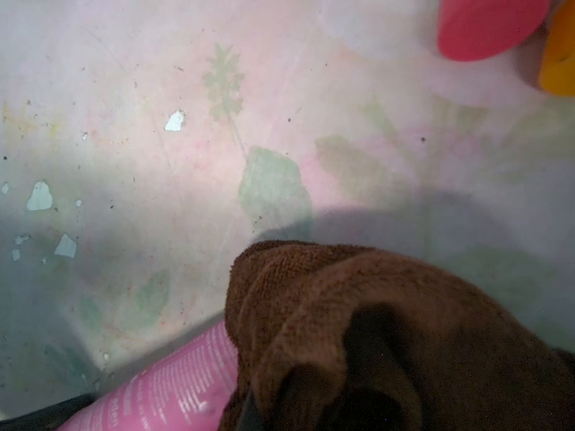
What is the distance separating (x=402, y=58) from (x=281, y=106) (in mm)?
51

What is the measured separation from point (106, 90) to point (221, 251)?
0.111 m

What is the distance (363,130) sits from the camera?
0.104 meters

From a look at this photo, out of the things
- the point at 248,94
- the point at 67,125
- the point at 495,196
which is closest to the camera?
the point at 495,196

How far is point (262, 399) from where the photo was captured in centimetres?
6.7

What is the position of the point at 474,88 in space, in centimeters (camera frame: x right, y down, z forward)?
(6.9, -4.4, 9.7)

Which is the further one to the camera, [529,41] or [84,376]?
[84,376]

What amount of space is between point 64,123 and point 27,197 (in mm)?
50

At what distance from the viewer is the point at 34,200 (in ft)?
0.450

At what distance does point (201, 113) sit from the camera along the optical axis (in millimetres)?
120

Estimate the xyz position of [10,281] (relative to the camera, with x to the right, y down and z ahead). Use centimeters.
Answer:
(-17.3, 3.8, 13.8)

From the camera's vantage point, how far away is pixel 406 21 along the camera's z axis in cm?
10.3

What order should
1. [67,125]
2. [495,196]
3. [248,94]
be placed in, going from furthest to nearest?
[67,125] → [248,94] → [495,196]

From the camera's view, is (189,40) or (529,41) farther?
(189,40)

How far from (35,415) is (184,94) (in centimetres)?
16.4

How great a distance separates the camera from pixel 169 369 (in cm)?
9.9

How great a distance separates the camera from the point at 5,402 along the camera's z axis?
5.34 inches

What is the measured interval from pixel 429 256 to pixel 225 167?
9.3 cm

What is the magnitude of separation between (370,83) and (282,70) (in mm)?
39

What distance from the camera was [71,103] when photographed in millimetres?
136

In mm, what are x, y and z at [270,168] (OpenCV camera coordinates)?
(-8, -20, 111)

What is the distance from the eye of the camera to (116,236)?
0.125m
